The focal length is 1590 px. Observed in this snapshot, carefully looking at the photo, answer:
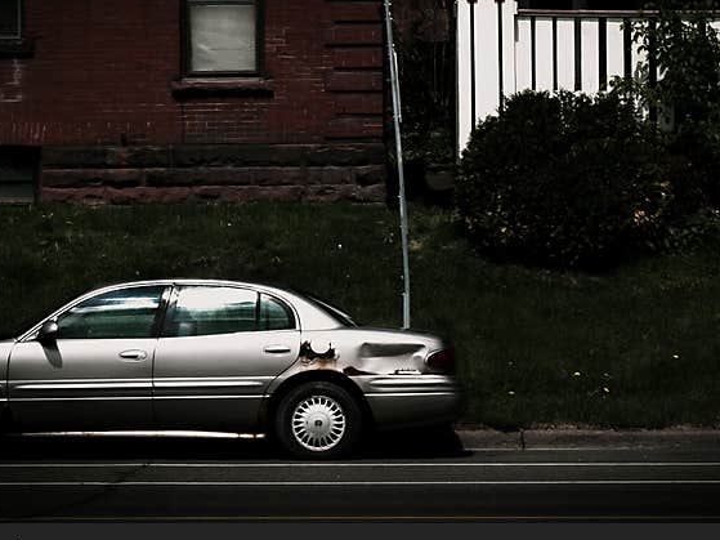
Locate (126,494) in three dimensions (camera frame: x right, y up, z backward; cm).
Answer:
(-154, -148, -1057)

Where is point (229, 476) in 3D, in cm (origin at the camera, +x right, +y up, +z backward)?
(-95, -151, -1169)

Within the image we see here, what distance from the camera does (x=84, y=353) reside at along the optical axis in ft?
42.0

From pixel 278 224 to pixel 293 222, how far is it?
22cm

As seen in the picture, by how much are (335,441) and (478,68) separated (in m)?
9.00

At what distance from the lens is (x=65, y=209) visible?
20.2m

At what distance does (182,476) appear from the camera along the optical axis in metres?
11.8

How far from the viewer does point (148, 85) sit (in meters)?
20.9

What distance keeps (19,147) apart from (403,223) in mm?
7217

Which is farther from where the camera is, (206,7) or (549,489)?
(206,7)

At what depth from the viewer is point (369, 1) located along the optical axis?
20894mm

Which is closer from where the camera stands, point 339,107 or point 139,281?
point 139,281

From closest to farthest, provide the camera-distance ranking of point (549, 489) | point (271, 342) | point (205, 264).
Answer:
point (549, 489) < point (271, 342) < point (205, 264)

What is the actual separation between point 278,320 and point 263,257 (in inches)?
216

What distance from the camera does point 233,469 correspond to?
478 inches

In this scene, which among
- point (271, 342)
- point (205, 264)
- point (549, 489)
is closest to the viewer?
point (549, 489)

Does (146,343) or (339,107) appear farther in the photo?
(339,107)

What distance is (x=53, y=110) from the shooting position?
20.9m

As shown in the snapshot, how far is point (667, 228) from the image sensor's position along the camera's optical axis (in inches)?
737

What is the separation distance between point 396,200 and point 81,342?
8828 mm

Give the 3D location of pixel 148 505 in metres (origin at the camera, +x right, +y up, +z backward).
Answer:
(-1.32, -1.47, -9.98)

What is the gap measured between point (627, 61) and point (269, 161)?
4.87 meters

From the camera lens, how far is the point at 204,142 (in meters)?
20.9
